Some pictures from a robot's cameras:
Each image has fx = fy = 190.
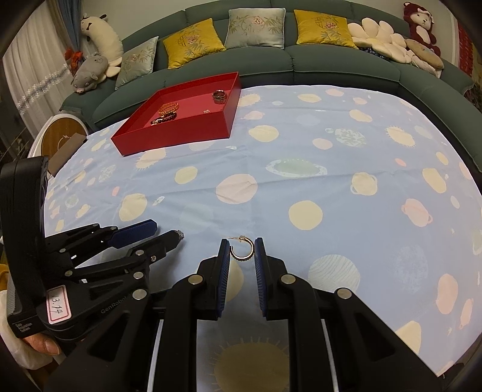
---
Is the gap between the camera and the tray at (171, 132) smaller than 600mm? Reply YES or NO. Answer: YES
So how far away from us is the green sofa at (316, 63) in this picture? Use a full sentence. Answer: The depth of the green sofa at (316, 63) is 701mm.
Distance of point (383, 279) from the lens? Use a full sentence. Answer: The estimated depth of point (383, 279) from the camera is 119mm.
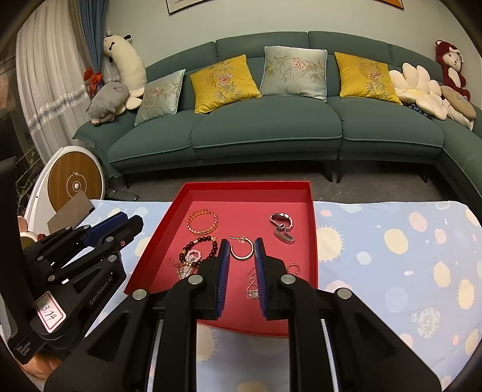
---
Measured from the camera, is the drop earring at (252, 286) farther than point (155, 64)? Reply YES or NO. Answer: NO
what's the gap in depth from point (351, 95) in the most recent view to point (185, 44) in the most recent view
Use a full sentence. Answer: The distance from the camera to point (185, 44) in the most recent view minus the distance to point (351, 95) in the most recent view comes out to 307mm.
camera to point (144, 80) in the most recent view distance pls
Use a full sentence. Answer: Measured from the camera, point (144, 80) in the most recent view is 1322mm away.
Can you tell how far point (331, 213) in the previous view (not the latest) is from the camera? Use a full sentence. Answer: The camera sees point (331, 213) in the previous view (not the latest) at a depth of 173mm.
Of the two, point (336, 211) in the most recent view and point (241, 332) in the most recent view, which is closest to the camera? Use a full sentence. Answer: Depth-wise, of point (336, 211) in the most recent view and point (241, 332) in the most recent view, the nearer is point (241, 332) in the most recent view.
